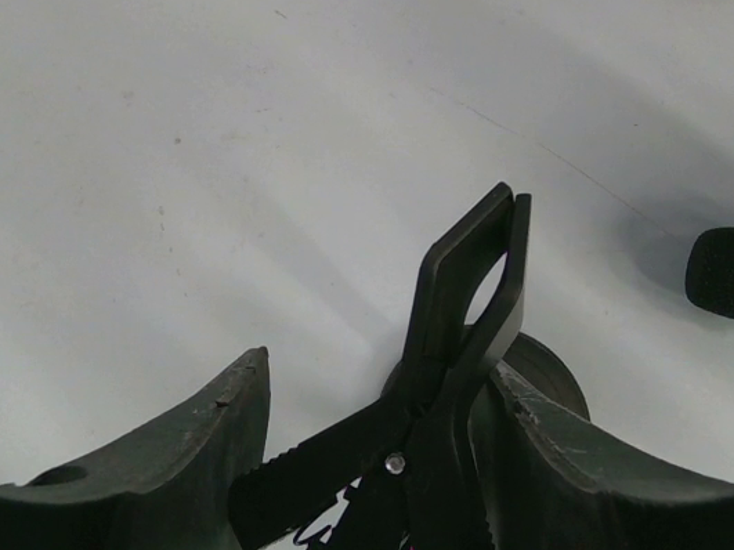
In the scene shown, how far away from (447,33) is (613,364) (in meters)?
0.215

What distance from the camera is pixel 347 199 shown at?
13.88 inches

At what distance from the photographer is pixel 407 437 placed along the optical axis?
0.359 feet

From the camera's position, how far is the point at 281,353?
34.2cm

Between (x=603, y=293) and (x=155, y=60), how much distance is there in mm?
317

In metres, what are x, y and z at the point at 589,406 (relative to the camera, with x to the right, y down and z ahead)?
(0.116, 0.069, 0.305)

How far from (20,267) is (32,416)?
9.6 centimetres

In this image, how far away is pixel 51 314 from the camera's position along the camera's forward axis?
1.232ft

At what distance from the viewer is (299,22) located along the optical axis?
15.05 inches

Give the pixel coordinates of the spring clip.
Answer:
(467, 290)

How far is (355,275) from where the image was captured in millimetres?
342

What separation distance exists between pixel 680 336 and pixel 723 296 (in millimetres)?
35

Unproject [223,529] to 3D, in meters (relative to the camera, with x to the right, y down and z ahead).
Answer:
(-0.023, 0.042, 0.096)

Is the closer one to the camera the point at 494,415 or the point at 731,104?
the point at 494,415

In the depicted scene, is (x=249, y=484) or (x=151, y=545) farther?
(x=249, y=484)

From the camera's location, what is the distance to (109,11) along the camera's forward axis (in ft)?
1.353

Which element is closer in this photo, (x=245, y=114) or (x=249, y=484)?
(x=249, y=484)

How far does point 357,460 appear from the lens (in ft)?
0.358
